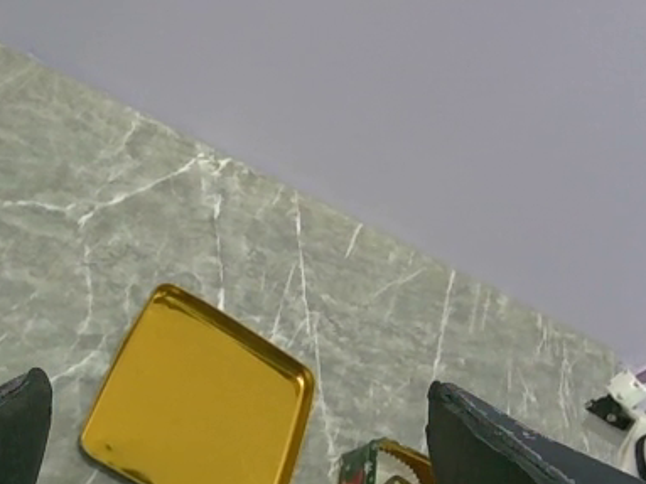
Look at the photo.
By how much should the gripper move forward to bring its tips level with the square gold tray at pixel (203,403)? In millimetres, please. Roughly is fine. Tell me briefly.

216mm.

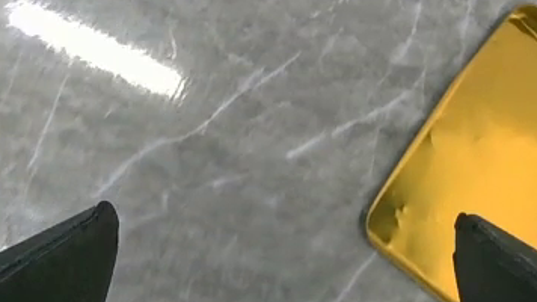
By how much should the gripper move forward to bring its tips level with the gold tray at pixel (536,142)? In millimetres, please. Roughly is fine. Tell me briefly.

162mm.

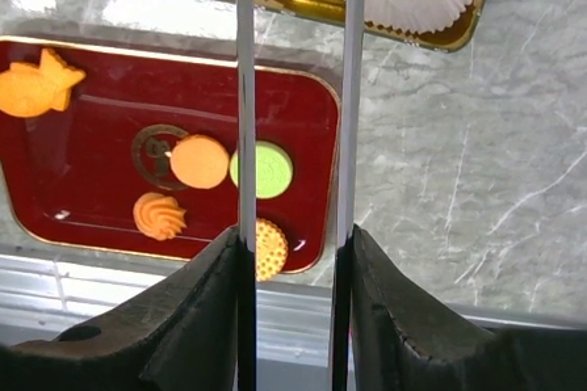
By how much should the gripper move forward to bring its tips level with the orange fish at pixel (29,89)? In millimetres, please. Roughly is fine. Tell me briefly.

176mm.

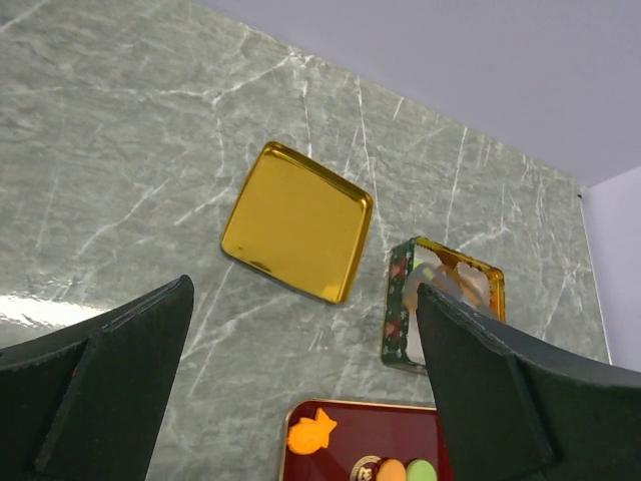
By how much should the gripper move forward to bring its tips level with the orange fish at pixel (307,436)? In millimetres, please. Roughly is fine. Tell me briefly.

24mm.

